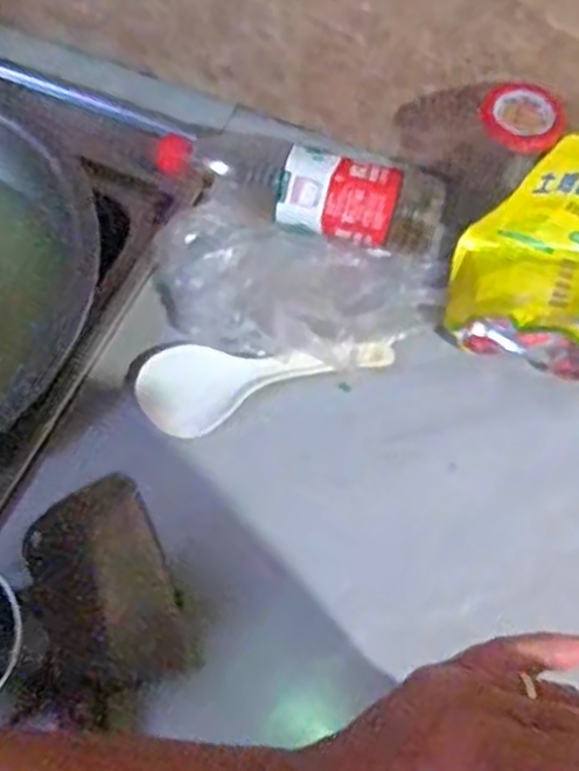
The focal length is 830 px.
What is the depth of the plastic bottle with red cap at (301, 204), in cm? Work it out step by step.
Edge pixels: (153, 159), (446, 225)
Real size ≈ 23.4 cm
Size in pixels = √((446 - 153)² + (225 - 159)²) = 300 px
Distance from the camera = focal length × real size / size in pixels = 830 × 23.4 / 300 = 64.7 cm
